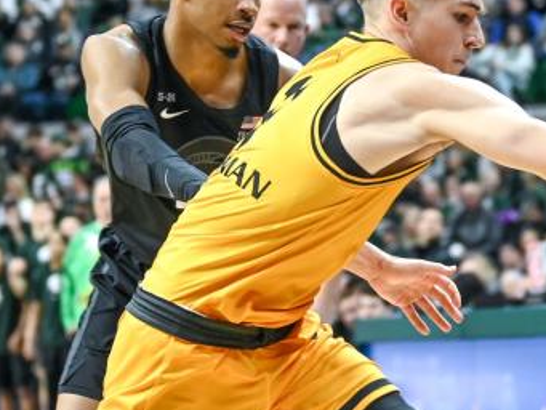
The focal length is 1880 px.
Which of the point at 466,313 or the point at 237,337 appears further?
the point at 466,313

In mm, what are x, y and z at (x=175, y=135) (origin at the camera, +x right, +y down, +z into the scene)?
(-265, -189, 5149)

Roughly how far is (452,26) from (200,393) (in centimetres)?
91

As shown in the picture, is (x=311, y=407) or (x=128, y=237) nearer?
(x=311, y=407)

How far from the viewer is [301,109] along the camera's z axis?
3780 mm

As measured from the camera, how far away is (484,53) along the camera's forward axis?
19.1m

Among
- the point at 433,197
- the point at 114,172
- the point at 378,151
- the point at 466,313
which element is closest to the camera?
the point at 378,151

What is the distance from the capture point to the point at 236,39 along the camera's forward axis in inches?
198

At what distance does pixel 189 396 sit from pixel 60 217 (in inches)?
543

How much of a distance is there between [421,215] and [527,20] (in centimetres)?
590

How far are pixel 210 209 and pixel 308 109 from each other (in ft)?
1.05

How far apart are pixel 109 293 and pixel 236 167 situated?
4.73ft

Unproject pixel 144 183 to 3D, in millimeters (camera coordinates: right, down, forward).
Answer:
(-300, -50, 4427)

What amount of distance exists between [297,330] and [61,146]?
1534 cm

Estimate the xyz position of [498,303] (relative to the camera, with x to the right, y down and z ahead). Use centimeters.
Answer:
(144, 62, 1188)

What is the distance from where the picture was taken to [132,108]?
4772mm

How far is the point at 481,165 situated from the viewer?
1692cm

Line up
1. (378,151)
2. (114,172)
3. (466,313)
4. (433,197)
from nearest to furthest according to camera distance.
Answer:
1. (378,151)
2. (114,172)
3. (466,313)
4. (433,197)

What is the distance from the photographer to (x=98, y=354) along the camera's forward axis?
5.17 metres

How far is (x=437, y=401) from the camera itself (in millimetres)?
11221

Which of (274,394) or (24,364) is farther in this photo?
(24,364)

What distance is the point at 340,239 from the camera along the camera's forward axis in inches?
150

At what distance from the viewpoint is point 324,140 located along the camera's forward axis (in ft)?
12.2
